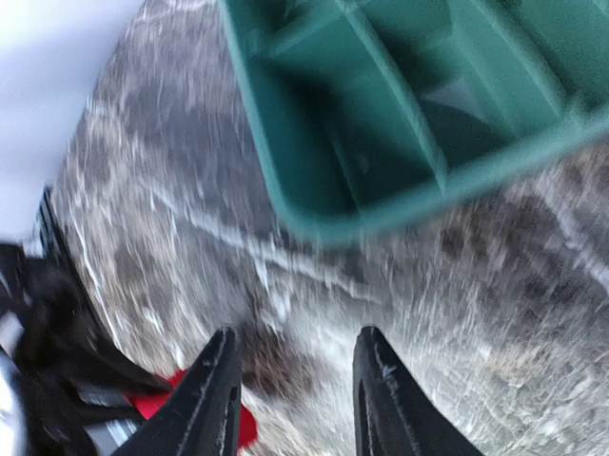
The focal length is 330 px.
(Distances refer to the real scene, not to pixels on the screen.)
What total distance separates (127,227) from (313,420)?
0.893 ft

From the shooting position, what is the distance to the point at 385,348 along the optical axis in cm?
6.6

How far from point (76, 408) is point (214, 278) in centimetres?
14.9

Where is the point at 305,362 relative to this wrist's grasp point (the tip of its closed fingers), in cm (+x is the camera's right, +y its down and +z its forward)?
(0.6, 6.1, 12.9)

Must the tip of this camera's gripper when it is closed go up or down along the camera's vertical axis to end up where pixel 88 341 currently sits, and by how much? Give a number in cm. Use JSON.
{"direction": "down", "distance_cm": 3.1}

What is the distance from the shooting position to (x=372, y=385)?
64mm

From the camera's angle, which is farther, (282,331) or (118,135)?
(118,135)

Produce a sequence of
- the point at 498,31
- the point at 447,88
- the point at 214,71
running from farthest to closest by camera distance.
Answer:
the point at 214,71, the point at 447,88, the point at 498,31

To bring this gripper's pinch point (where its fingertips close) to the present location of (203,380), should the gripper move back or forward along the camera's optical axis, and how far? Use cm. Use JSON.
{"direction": "back", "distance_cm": 2.5}

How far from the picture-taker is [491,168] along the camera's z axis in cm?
9.3

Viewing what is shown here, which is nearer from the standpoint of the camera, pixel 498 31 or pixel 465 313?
pixel 498 31

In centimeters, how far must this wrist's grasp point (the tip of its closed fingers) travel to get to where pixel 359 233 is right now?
4.9

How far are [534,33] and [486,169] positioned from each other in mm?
155

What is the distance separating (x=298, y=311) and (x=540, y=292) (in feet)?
0.50

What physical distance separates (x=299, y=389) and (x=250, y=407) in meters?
0.05

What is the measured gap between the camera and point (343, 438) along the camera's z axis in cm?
18.9

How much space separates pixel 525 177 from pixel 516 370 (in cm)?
11.1

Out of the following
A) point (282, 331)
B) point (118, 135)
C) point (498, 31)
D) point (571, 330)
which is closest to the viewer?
point (498, 31)

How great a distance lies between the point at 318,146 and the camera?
189mm

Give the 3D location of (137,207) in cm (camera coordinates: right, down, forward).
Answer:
(-16.9, -2.3, 32.2)

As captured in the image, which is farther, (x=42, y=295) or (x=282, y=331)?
(x=282, y=331)

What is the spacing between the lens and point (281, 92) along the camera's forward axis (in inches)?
6.88

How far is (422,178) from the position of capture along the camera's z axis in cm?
18.3

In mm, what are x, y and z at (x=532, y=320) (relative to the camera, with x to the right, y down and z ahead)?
(132, 51, 144)

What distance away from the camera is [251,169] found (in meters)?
0.25

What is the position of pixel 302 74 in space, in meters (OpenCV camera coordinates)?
(0.004, -0.096, 0.188)

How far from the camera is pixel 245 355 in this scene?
0.768 feet
